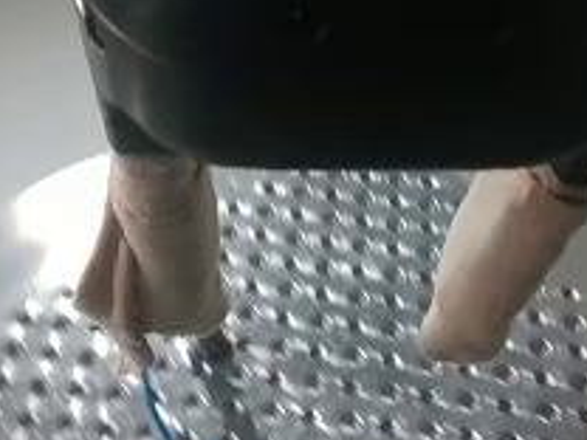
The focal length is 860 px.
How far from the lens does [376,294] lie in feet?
1.13

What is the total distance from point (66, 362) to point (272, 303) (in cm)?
8.2

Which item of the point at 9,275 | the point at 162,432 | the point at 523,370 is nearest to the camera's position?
the point at 162,432

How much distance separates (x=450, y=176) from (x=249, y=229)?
97 mm

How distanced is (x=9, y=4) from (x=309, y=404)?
0.30 metres

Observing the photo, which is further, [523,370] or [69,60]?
[69,60]

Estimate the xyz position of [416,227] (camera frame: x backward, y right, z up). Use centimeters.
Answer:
(-36.9, 5.3, -0.3)

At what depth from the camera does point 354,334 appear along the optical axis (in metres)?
0.33

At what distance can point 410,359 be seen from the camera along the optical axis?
0.32 meters

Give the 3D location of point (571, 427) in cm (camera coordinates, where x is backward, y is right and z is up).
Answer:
(-30.4, 9.9, -7.4)

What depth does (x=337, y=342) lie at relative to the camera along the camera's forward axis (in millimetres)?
327

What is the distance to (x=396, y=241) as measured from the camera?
364 mm

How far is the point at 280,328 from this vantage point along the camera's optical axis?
0.33 meters

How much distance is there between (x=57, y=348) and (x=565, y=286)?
0.20 m

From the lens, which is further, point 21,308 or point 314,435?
point 21,308

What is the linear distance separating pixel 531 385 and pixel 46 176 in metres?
0.23

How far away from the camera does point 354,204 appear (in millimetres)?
378

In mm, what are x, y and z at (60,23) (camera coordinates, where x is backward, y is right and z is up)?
(-466, -125, 105)

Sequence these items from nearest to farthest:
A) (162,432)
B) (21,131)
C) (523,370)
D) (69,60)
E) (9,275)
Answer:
(162,432) → (523,370) → (9,275) → (21,131) → (69,60)

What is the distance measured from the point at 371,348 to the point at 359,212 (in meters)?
0.07

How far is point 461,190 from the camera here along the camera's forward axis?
38.6 centimetres

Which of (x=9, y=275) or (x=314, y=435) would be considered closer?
(x=314, y=435)

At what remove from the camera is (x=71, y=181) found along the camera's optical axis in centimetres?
38.0
